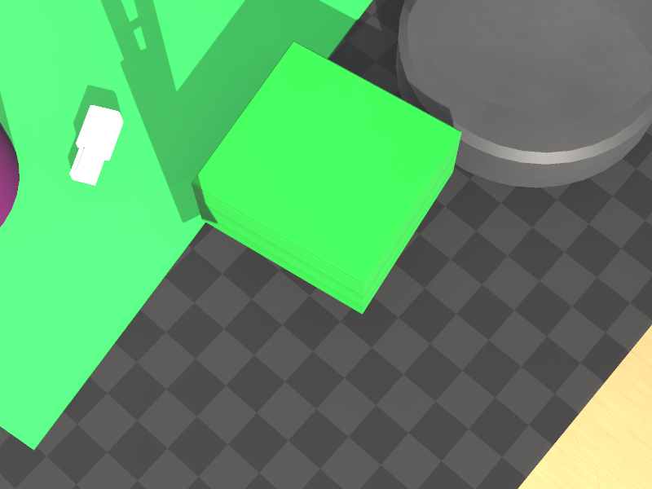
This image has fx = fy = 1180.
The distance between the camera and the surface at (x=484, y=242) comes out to 56 cm.
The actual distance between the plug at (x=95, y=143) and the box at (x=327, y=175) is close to 12 cm.
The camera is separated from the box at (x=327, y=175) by 52 cm.
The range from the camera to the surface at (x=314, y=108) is 53 cm.
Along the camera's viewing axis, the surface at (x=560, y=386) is 53 cm out.
